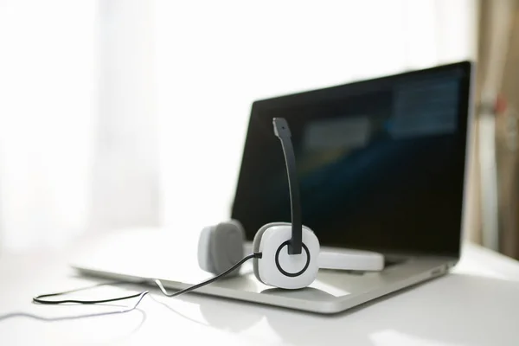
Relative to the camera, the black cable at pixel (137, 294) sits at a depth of 71.3 cm.
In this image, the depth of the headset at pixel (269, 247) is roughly 66.7 cm.
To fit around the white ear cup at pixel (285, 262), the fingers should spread 6.4 cm.
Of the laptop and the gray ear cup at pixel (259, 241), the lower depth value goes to the gray ear cup.
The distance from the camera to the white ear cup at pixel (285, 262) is 67.1 cm.
